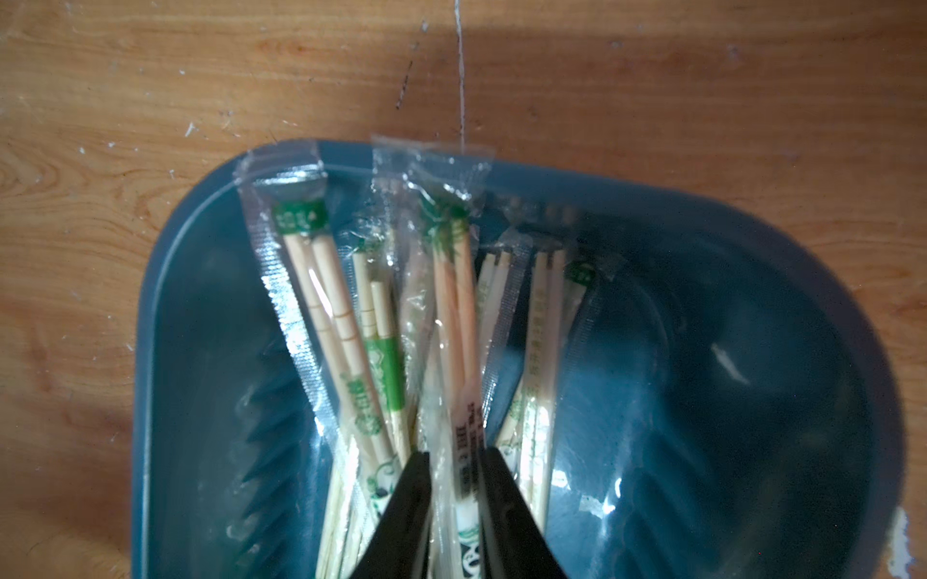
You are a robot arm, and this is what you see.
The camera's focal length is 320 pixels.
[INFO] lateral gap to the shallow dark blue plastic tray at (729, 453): 7.4 cm right.
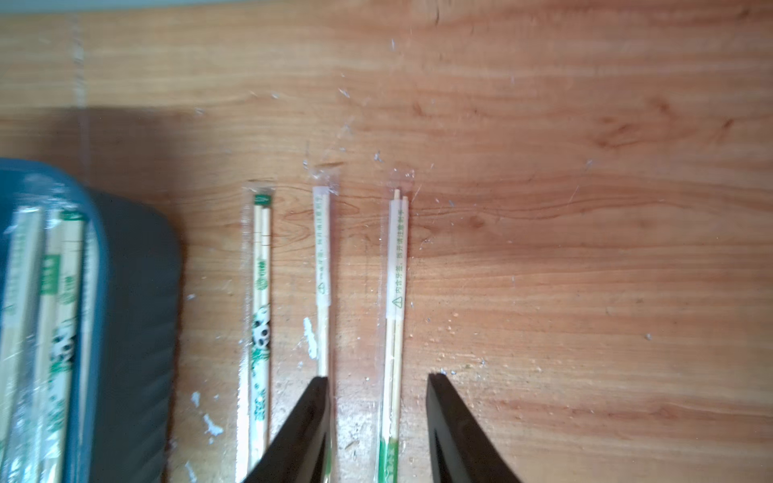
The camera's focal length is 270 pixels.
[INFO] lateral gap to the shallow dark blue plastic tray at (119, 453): 14.0 cm left.
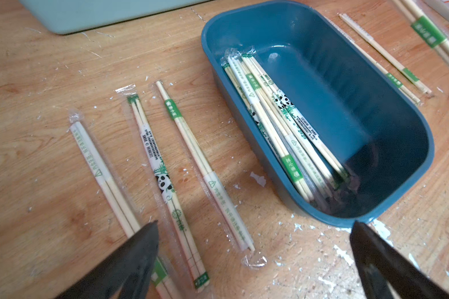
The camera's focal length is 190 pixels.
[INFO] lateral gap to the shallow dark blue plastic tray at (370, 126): 14.7 cm right.
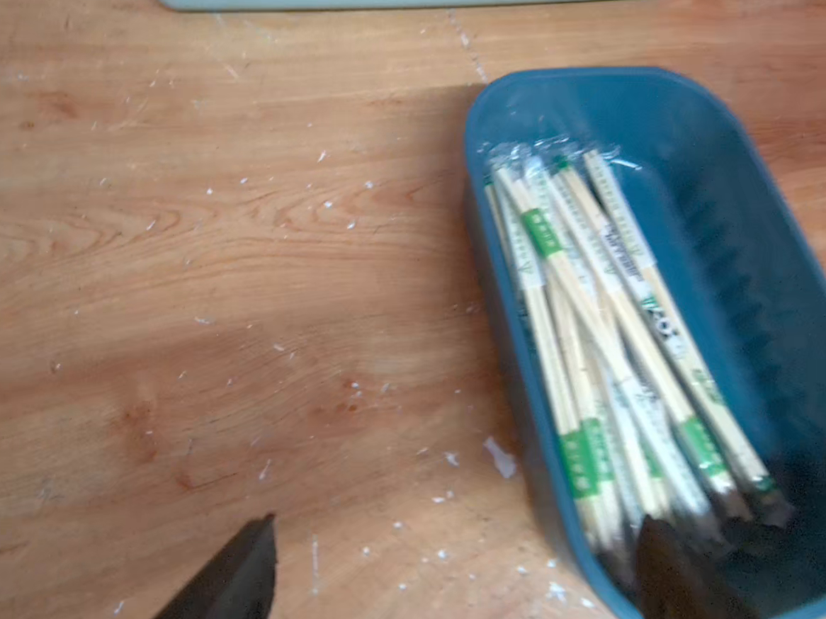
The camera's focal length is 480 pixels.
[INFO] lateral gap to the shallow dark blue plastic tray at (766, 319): 17.3 cm right.
